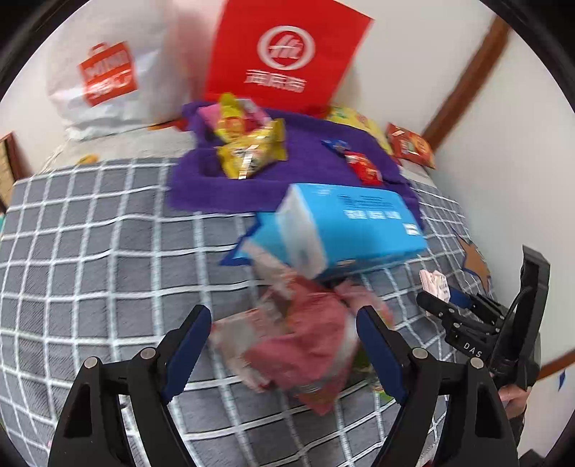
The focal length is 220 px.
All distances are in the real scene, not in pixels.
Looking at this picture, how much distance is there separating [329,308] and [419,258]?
0.749 ft

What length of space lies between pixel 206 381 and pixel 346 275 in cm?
15.9

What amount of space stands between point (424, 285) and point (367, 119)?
17.15 inches

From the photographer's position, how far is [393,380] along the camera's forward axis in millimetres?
65

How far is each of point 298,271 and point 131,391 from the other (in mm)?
172

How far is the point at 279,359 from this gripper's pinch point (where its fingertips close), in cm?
3.4

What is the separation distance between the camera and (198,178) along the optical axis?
0.188 meters

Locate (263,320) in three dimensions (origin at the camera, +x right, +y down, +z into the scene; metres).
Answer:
(-0.015, 0.053, 0.160)

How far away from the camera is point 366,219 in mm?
197

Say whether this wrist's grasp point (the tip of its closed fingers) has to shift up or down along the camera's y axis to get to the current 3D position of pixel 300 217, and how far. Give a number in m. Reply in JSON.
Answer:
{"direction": "up", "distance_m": 0.063}

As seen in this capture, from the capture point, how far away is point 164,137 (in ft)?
0.867

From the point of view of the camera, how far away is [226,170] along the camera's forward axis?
251 millimetres

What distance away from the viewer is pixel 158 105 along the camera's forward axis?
24.5cm

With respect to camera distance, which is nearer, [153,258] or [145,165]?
[153,258]

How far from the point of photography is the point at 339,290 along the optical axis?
0.190 metres

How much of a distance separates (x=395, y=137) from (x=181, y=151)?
0.538 metres

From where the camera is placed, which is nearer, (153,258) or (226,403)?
(226,403)

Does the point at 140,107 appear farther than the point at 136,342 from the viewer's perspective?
Yes

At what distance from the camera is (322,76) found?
288mm

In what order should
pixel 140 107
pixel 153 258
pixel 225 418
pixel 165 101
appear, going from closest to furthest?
pixel 225 418 → pixel 153 258 → pixel 140 107 → pixel 165 101

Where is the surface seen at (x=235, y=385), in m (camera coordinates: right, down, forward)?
(-0.036, 0.102, 0.140)

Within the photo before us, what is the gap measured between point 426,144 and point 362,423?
2.364 feet

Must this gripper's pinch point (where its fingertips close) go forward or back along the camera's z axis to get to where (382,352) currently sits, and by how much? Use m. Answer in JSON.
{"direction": "back", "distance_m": 0.053}

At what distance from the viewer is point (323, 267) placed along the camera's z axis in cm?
16.7

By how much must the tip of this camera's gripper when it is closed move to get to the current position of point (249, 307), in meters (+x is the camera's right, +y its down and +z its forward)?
(-0.028, 0.014, 0.049)

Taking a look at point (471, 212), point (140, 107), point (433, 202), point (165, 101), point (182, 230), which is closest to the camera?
point (182, 230)

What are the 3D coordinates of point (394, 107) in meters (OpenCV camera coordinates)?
(0.318, -0.406, 0.477)
